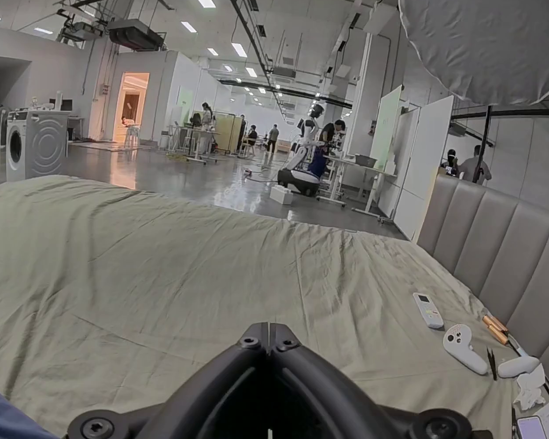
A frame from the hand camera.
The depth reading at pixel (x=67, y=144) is 2.07 m.
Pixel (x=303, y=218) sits 2.91 m from the camera.
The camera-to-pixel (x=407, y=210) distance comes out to 2.93 m.
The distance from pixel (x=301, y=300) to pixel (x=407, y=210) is 2.94 m.
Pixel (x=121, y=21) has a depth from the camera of 4.32 m.
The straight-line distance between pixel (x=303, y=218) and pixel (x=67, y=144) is 2.90 m.
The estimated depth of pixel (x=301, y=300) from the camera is 0.52 m.
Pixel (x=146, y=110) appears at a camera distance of 6.28 m.
